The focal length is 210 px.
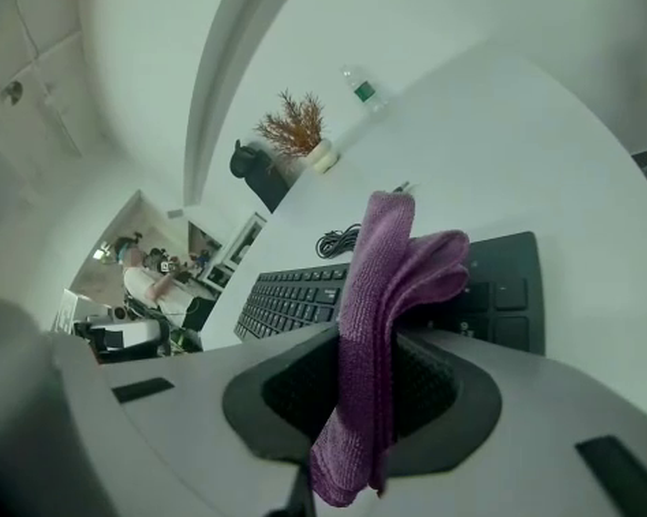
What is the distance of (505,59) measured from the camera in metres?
0.18

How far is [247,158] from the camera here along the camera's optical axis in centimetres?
120.7

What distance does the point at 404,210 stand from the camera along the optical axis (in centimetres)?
9.9

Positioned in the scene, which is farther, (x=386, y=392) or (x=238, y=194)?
(x=238, y=194)

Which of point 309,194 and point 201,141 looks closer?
point 309,194

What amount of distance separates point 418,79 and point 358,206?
2.168 ft

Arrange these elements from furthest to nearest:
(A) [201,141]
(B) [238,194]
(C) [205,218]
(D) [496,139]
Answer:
(C) [205,218] > (B) [238,194] > (A) [201,141] > (D) [496,139]

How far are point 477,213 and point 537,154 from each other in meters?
0.08

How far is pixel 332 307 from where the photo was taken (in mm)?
190

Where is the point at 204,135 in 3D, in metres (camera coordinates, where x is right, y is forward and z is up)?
(-0.987, 1.387, 0.911)

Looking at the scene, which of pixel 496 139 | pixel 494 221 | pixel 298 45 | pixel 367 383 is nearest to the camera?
pixel 367 383

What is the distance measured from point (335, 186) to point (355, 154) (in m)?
0.12

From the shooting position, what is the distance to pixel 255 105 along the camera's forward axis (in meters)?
0.95

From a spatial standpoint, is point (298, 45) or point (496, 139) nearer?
point (496, 139)

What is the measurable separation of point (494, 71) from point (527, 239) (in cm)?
38.5

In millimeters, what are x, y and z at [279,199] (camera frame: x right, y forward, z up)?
(-312, 1387, 393)

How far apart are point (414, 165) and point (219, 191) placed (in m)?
2.31

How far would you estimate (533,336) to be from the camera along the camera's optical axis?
0.06 metres

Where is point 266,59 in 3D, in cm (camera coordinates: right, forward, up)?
(-31.2, 69.0, 88.5)

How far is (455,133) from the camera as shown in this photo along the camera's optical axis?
0.20 m

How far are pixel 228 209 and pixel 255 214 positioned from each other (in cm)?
46.8

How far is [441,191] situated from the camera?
172 mm

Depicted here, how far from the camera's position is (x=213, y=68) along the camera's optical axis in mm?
781
